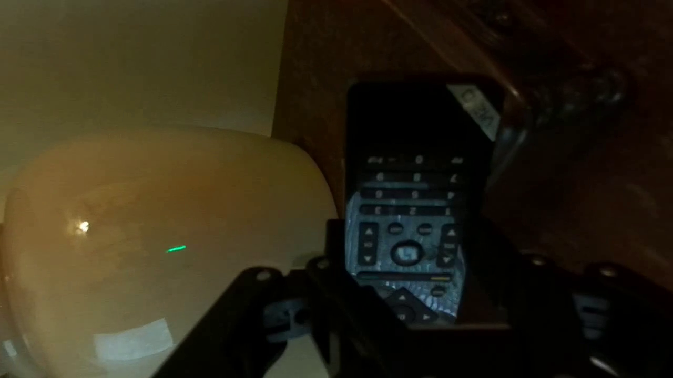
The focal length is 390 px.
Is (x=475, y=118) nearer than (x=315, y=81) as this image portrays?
Yes

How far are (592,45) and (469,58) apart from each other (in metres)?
0.110

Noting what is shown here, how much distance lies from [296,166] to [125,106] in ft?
1.072

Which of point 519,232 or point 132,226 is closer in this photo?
point 132,226

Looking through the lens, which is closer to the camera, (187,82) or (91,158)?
(91,158)

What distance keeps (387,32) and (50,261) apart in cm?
26.3

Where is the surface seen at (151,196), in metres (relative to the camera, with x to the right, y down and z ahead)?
(-0.140, 0.004, 0.288)

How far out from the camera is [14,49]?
1.383ft

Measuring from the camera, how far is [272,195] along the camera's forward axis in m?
0.321

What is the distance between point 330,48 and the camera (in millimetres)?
294

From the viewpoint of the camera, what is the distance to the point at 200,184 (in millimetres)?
304

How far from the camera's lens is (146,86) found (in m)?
0.527

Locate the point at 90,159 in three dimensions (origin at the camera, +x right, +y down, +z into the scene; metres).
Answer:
(-0.185, -0.024, 0.288)

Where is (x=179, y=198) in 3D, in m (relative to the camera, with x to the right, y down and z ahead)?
(-0.122, 0.005, 0.294)

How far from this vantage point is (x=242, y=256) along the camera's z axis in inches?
11.63

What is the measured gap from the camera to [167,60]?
51.6 centimetres

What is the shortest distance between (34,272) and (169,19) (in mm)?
352

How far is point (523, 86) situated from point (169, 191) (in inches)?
9.78

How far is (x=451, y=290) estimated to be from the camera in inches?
6.48

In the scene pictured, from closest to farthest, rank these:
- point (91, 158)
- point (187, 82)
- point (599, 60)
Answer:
point (599, 60)
point (91, 158)
point (187, 82)

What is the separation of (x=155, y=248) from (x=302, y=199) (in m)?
0.118

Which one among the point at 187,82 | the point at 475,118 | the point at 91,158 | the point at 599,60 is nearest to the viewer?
the point at 475,118

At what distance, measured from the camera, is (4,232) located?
25.8 cm
